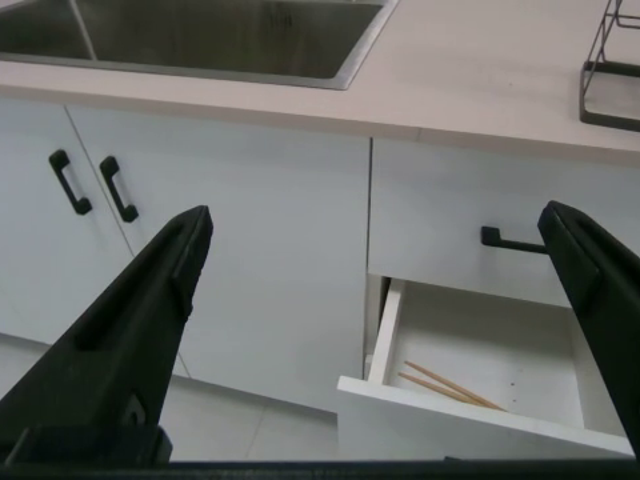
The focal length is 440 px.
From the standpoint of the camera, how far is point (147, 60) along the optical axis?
0.978 m

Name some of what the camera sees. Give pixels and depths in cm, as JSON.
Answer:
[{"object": "open drawer", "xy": [382, 339], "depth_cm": 57.7}]

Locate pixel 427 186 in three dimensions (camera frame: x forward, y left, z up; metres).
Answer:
(0.491, -0.123, 0.062)

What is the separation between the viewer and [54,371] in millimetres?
77

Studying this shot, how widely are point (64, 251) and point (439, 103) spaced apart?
0.673 meters

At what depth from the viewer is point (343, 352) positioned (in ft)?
2.450

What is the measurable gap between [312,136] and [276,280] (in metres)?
0.262

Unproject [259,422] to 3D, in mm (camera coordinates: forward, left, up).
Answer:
(983, 137, -412)

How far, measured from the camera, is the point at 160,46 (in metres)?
0.952

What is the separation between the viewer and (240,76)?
54.2cm

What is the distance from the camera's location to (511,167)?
0.446 meters

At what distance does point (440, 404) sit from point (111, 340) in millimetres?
451

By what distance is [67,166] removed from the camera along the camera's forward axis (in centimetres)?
63.0

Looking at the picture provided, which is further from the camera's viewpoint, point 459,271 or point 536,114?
point 459,271

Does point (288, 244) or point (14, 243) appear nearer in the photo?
point (288, 244)

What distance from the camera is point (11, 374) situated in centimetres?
112.0

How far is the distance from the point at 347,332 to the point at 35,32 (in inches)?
32.43

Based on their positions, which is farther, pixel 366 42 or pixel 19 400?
pixel 366 42
